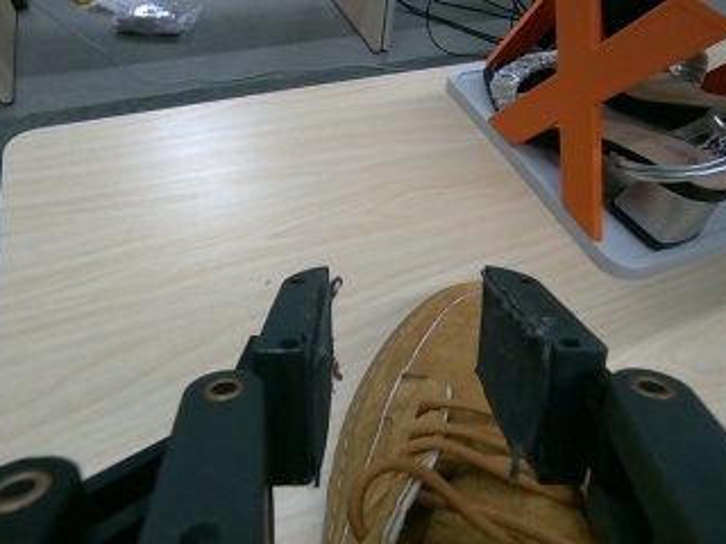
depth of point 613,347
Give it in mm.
300 millimeters
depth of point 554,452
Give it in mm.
76 millimeters
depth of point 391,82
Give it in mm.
465 millimeters
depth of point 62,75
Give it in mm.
1553 millimeters
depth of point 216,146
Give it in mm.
387 millimeters
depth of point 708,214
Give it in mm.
321 millimeters
